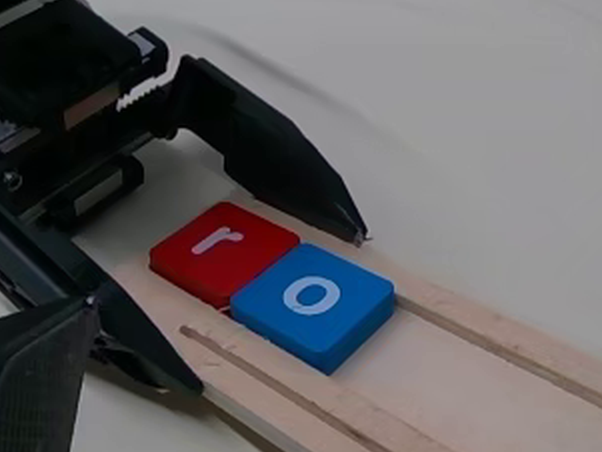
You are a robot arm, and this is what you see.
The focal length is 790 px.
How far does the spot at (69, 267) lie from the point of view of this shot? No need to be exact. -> Maybe 19 cm.
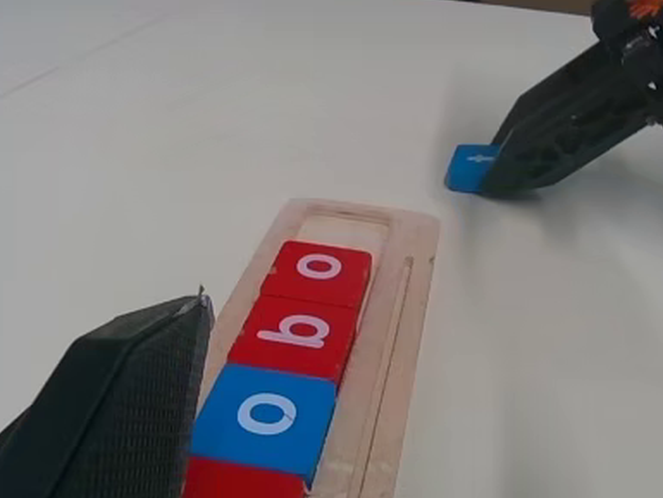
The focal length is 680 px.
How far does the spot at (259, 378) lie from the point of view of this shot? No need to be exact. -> Maybe 18 cm.
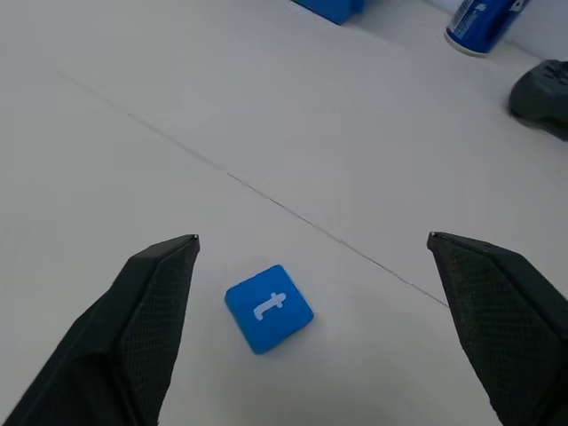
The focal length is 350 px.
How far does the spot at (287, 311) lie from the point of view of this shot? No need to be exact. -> Maybe 16 cm.
